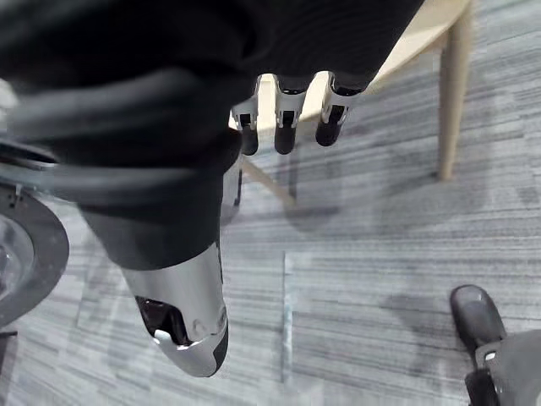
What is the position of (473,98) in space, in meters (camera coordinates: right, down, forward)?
(0.483, -0.261, 0.578)

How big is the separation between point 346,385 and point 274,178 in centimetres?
55.5

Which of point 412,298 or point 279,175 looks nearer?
point 412,298

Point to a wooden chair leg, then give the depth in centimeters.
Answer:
[452,93], 32.8 centimeters

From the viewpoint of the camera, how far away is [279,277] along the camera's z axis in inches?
27.25

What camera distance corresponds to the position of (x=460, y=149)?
56.5cm

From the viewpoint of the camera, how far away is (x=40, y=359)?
1.172 metres

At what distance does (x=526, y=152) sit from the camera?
504mm

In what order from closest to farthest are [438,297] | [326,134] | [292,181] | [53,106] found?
1. [53,106]
2. [326,134]
3. [438,297]
4. [292,181]

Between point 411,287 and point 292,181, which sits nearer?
point 411,287

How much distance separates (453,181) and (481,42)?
365 millimetres

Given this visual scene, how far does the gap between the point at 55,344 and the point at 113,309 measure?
43.7 centimetres

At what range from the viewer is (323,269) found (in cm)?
64.0

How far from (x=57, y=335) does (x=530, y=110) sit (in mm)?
1811

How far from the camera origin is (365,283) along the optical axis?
0.587 m

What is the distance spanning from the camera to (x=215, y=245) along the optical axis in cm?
7.6

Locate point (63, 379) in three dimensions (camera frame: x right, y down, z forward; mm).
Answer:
(-818, 685, 1031)

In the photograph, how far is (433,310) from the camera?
515 mm
